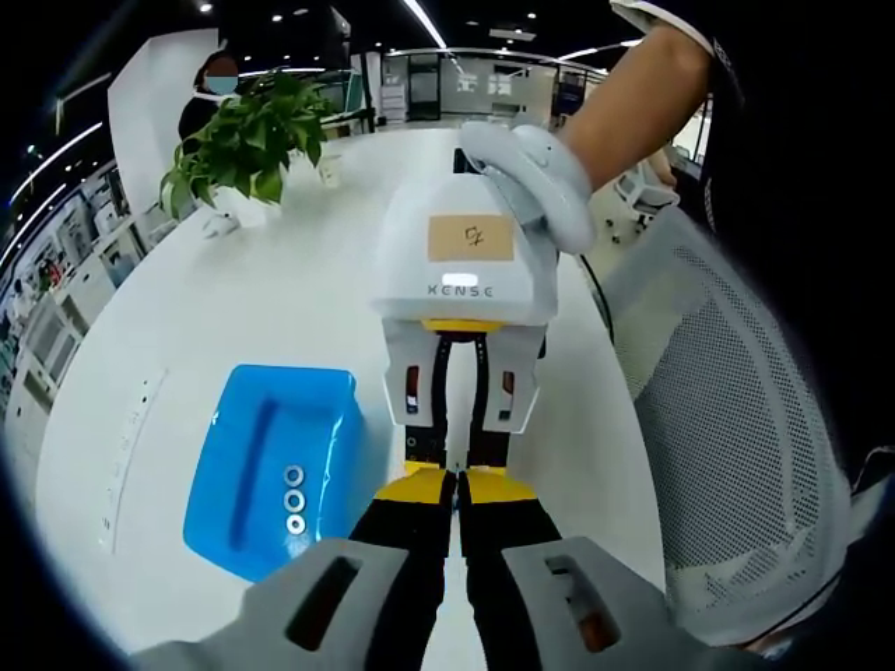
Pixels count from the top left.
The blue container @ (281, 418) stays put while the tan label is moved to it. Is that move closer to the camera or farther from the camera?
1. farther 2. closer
1
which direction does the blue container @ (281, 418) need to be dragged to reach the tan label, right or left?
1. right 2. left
1
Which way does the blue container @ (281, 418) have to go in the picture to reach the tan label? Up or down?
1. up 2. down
1
